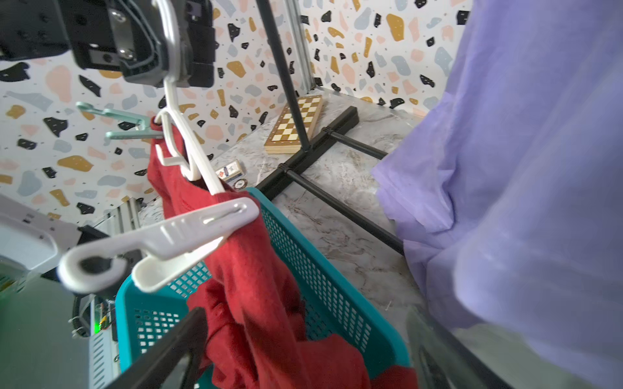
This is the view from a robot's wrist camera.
> whats the distance to the teal tray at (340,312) from the gripper fingers
1: 9.0 inches
2: 36.8 inches
3: 4.5 inches
4: 18.2 inches
1: 9.0 inches
